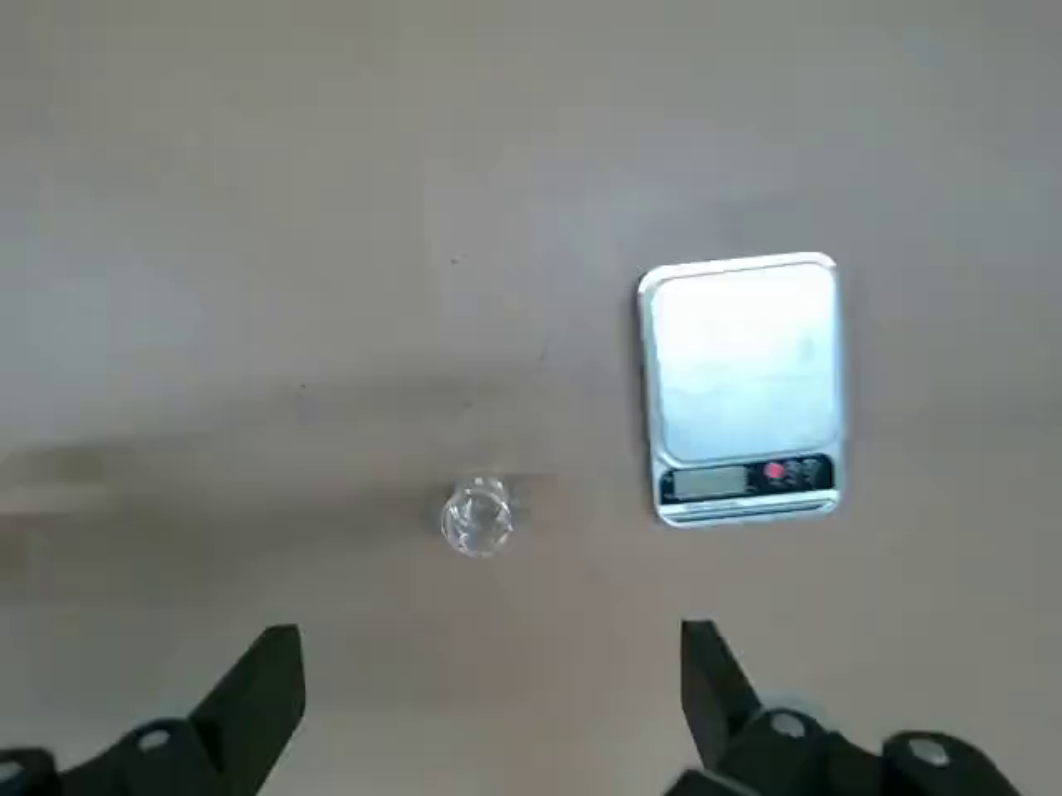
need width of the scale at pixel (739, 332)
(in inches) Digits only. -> 5.8
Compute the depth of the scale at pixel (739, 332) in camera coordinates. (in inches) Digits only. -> 18.7
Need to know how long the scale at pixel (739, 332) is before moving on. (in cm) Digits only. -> 20.6
